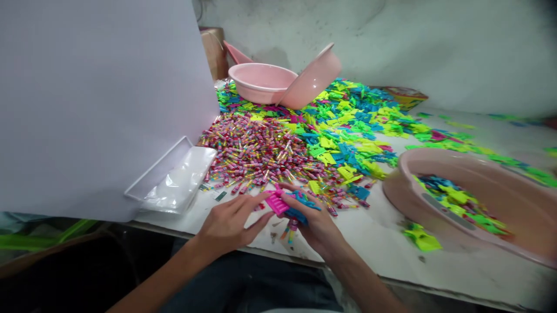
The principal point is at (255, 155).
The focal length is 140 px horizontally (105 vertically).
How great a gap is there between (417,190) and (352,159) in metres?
0.181

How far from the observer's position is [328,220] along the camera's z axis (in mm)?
221

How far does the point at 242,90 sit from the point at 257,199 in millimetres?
662

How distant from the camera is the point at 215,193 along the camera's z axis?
1.245 feet

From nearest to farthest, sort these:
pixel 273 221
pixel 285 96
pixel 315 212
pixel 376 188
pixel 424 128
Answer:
pixel 315 212 → pixel 273 221 → pixel 376 188 → pixel 285 96 → pixel 424 128

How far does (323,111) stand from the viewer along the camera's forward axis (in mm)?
698

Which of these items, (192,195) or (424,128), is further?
(424,128)

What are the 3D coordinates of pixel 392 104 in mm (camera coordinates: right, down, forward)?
(764, -380, 763)

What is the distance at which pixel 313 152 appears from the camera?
46.3 cm

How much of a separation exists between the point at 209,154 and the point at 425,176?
2.414ft

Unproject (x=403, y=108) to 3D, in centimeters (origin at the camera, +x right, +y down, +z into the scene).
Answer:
(92.2, -38.9, 85.0)

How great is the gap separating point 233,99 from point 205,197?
2.080 ft

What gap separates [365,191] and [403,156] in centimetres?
16.3

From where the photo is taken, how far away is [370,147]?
0.566 meters

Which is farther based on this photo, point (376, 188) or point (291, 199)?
point (376, 188)

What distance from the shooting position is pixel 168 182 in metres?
0.356

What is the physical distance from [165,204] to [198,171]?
0.126m

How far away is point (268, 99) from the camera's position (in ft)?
2.097

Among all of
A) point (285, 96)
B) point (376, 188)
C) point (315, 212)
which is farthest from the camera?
point (285, 96)

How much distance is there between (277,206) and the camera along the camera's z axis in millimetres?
241

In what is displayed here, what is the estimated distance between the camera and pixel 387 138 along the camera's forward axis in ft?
2.114

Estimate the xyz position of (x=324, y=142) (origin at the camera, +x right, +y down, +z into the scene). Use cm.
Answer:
(24.4, -6.2, 48.7)

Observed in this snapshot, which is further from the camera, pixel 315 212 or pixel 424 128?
pixel 424 128
